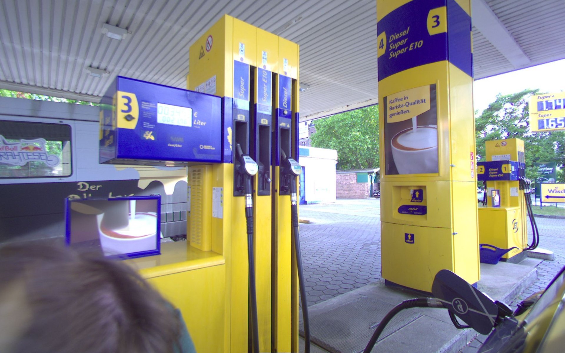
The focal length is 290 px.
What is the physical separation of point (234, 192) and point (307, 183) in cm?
626

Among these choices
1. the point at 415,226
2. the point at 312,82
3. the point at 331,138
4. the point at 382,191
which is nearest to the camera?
the point at 312,82

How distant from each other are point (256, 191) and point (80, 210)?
1604 centimetres

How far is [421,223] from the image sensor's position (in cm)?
1196

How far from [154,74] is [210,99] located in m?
0.38

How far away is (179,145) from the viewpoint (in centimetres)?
126

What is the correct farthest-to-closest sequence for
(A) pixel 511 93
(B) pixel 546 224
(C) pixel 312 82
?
(A) pixel 511 93 > (B) pixel 546 224 > (C) pixel 312 82

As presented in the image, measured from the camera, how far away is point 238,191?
68.9ft

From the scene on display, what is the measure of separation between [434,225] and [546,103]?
11898 millimetres

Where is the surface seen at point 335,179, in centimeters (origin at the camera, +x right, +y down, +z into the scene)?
(503, 56, 2571)

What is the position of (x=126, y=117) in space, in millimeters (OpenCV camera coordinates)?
(-663, -232, 1273)

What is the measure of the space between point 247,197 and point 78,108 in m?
15.7

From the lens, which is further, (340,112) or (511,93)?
(511,93)

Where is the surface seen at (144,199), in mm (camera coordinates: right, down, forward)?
(-2260, 424, 4940)

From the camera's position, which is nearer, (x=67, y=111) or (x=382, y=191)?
(x=382, y=191)

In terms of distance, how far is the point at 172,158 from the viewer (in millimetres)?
1454

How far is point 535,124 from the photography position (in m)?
16.6

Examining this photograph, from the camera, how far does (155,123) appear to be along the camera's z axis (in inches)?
55.7

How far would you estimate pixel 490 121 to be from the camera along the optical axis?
22672mm

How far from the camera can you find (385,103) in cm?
381

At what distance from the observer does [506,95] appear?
22.5 meters

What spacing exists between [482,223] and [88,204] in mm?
6708

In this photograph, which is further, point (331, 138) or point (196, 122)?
point (331, 138)
